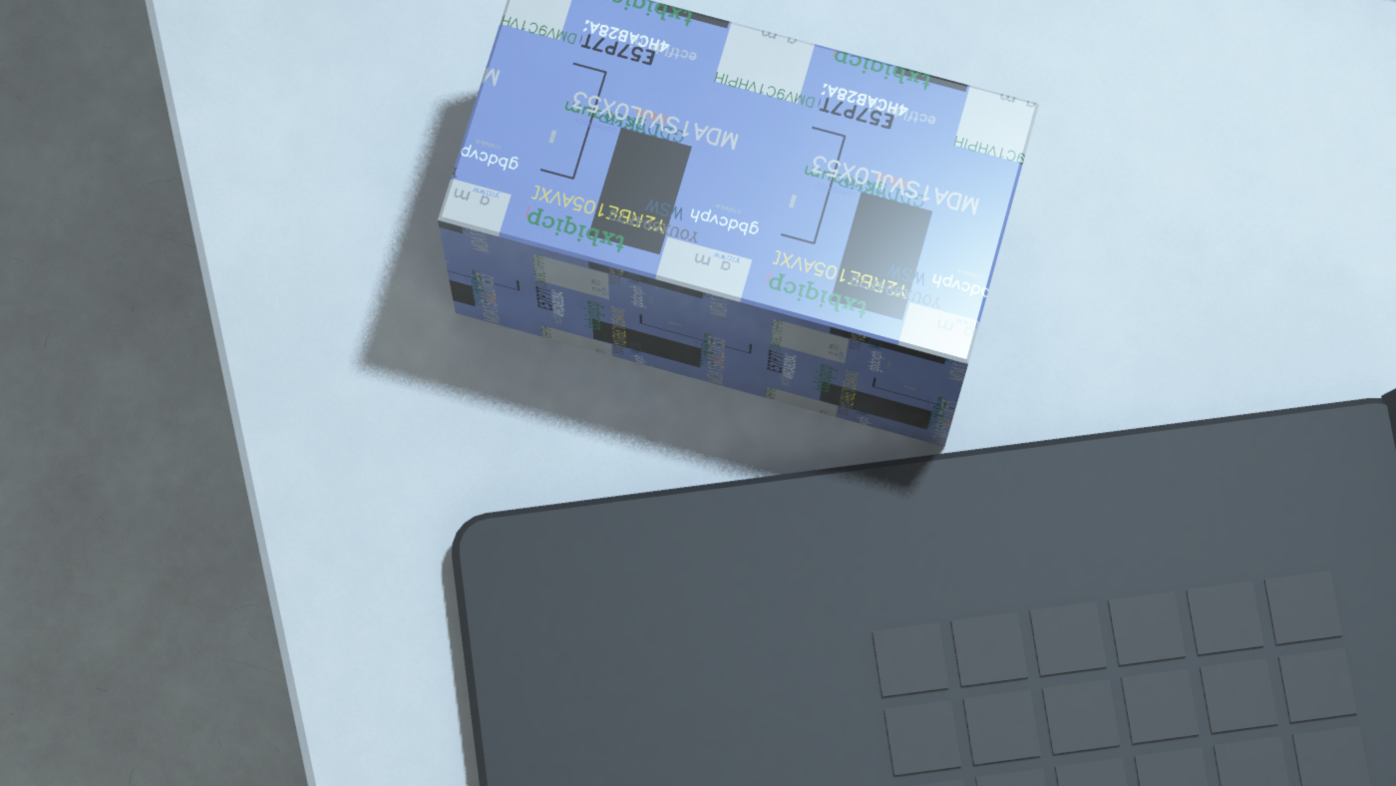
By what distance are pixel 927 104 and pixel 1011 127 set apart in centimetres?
2.0

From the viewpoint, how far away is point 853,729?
2.858 ft

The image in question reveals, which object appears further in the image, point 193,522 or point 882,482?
point 193,522

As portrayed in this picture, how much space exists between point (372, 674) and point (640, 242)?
131mm

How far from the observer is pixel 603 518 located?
88.5 cm

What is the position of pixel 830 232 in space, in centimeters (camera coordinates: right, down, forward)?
(3.0, -3.6, 83.8)

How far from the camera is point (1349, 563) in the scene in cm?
88.3

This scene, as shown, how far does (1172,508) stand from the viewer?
886 mm

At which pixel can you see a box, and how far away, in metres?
(734, 206), 0.840 metres

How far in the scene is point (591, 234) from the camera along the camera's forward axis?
838 mm

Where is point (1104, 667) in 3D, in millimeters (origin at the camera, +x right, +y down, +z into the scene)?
(97, 65, 876)

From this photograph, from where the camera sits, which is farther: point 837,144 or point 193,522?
point 193,522

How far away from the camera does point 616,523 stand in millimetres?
884

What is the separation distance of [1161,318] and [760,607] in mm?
126

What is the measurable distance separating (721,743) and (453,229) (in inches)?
5.43

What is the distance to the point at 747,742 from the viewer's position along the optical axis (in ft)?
2.855

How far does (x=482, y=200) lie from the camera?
84.0 cm
